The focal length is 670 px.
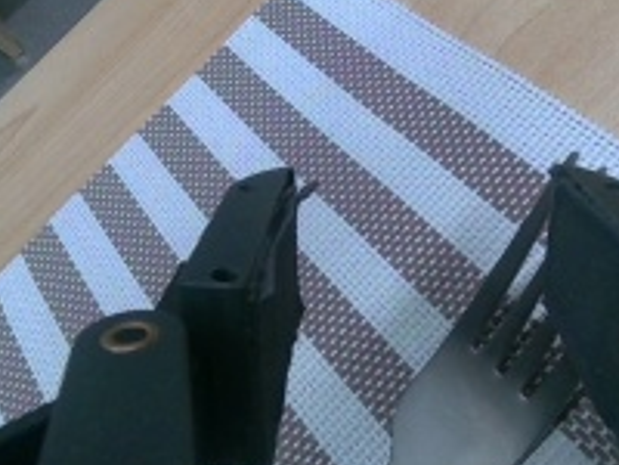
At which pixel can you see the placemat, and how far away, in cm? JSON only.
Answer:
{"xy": [351, 137], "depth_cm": 15.4}

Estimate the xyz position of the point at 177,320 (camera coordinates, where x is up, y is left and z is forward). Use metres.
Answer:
(-0.009, 0.014, 0.072)

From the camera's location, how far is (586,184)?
3.51 inches

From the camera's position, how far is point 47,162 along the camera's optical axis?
19.8cm

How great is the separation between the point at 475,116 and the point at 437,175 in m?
0.02

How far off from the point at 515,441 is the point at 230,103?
0.11 metres

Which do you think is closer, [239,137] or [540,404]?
[540,404]

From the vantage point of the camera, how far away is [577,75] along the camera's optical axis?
0.14 metres

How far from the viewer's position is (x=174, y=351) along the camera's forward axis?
67 millimetres

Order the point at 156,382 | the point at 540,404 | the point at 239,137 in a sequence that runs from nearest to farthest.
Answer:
the point at 156,382 < the point at 540,404 < the point at 239,137

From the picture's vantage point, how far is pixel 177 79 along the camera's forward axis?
18.7 centimetres

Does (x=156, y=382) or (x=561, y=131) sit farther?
(x=561, y=131)

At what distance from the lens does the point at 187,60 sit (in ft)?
0.62

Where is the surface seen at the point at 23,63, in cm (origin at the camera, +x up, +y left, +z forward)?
(32.2, 54.0, 128.9)

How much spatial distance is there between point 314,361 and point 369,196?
0.04 metres

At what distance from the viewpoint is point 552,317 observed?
11.8 centimetres

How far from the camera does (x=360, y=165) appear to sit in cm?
15.1

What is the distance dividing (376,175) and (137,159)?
0.229ft
